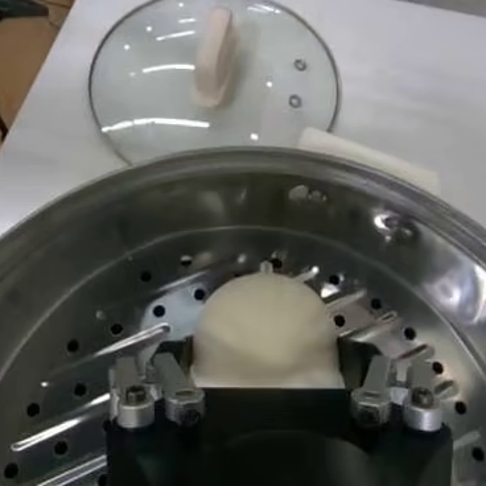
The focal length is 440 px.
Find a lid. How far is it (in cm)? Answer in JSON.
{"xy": [164, 83], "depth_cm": 49.7}
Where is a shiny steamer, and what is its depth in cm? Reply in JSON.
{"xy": [477, 297], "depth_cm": 20.9}
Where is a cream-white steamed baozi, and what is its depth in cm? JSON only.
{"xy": [260, 317], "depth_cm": 23.6}
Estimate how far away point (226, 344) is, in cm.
23.3
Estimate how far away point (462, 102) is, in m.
0.522
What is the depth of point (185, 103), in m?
0.487
